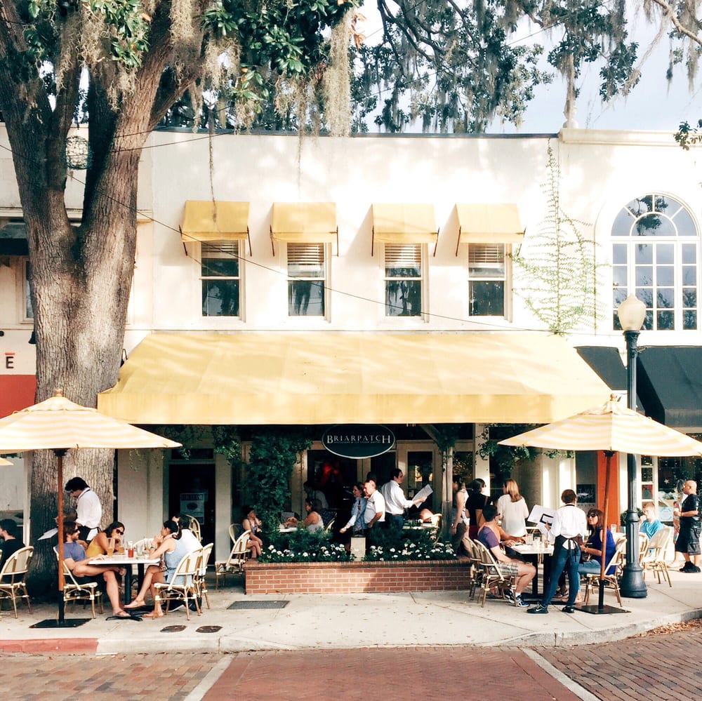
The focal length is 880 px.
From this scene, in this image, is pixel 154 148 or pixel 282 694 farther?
pixel 154 148

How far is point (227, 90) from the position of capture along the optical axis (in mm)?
14086

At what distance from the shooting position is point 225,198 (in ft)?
53.0

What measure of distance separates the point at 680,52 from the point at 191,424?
11.7 m

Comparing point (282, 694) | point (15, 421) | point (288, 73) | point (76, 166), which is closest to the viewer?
point (282, 694)

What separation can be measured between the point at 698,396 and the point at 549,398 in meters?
3.35

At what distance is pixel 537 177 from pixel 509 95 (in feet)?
33.7

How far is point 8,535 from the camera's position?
14320mm

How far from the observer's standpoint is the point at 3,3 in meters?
11.9

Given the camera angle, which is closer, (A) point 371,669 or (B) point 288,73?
(A) point 371,669

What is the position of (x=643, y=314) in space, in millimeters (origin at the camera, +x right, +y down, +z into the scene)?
(4131, -506, 12469)

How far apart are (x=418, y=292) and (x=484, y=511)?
541 cm

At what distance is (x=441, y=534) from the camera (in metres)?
14.6

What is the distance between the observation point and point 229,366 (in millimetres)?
14719

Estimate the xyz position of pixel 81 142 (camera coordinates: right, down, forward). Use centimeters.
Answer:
(-490, -378, 1602)

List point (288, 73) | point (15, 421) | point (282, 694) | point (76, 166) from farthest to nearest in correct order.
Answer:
1. point (76, 166)
2. point (288, 73)
3. point (15, 421)
4. point (282, 694)

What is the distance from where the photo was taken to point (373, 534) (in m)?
13.4

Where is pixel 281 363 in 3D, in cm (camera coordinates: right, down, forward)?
(-116, 21, 1483)

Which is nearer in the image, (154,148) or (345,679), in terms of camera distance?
(345,679)

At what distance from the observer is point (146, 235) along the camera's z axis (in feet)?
52.7

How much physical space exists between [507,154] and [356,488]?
6924 millimetres

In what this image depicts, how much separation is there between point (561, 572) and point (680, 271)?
772 cm

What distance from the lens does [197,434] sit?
1495 cm
